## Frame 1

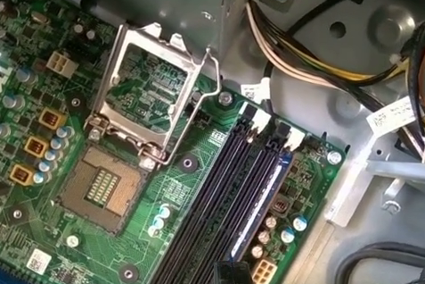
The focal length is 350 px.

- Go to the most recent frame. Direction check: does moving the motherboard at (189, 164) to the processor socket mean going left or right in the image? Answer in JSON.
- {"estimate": "left"}
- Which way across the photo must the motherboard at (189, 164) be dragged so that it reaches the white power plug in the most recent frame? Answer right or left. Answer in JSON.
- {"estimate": "right"}
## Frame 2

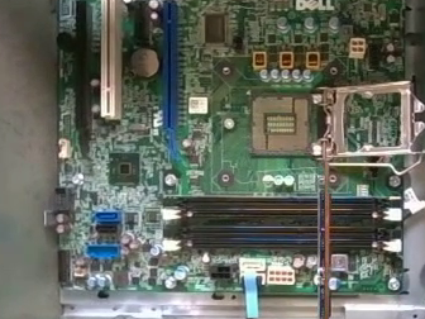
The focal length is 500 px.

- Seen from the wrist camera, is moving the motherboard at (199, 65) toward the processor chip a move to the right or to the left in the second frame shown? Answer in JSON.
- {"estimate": "right"}
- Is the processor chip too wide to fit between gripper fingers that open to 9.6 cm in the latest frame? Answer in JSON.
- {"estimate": false}
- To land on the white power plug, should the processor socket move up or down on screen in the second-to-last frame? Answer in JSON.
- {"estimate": "down"}
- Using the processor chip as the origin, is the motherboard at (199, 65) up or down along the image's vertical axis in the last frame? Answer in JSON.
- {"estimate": "up"}
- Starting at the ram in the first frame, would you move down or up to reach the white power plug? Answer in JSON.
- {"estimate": "down"}
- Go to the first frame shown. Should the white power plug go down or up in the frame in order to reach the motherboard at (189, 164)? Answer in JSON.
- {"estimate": "up"}
